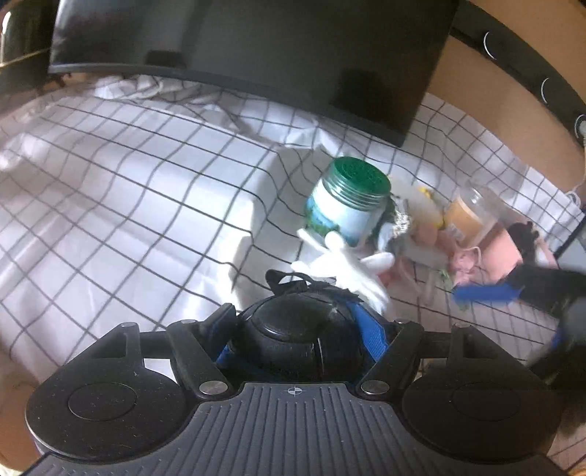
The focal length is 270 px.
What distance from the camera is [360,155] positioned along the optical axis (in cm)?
43.4

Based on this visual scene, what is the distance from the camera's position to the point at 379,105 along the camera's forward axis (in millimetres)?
329

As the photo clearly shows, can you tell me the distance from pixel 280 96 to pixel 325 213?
0.648 ft

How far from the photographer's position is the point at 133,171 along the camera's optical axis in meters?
0.259

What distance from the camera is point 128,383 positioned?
5.3 centimetres

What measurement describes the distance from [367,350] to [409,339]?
0.108ft

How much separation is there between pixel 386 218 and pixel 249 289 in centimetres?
14.8

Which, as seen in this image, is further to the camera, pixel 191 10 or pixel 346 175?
pixel 191 10

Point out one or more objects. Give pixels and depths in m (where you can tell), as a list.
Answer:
- green-lidded jar [348,198]: 0.252 m
- white plush toy [341,264]
- checked cloth [128,205]: 0.250 m
- black monitor [256,48]: 0.316 m

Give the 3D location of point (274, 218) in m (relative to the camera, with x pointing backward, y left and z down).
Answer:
(-0.297, 0.021, -0.020)

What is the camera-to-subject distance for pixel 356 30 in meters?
0.278

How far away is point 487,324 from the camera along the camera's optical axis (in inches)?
10.99

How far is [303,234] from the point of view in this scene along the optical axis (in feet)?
0.979

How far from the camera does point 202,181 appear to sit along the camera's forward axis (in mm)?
266

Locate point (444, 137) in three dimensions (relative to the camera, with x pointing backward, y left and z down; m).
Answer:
(-0.436, -0.280, -0.186)

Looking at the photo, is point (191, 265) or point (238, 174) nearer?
point (191, 265)

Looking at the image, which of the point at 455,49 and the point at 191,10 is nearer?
the point at 191,10

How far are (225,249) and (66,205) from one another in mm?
195
